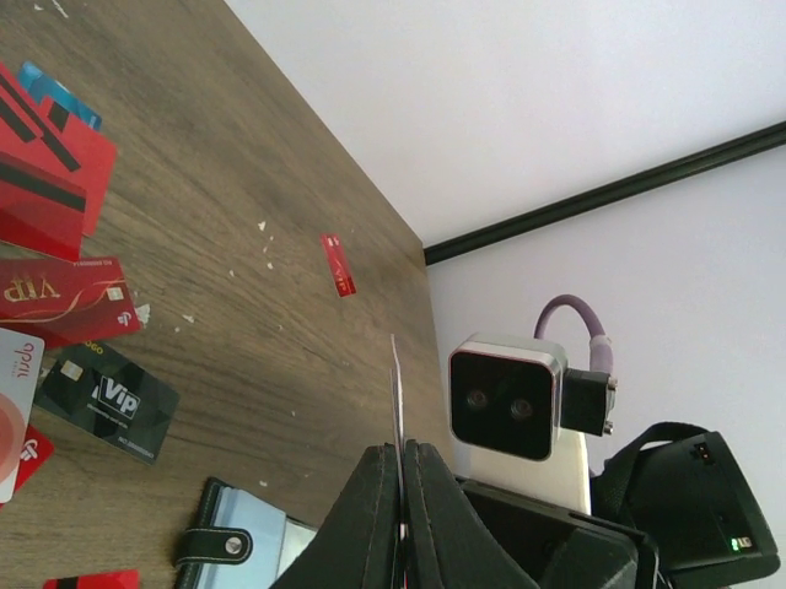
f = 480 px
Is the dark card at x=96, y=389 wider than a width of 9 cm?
No
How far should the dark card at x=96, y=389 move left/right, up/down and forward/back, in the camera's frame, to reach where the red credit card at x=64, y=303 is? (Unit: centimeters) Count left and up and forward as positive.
+2, +5, +0
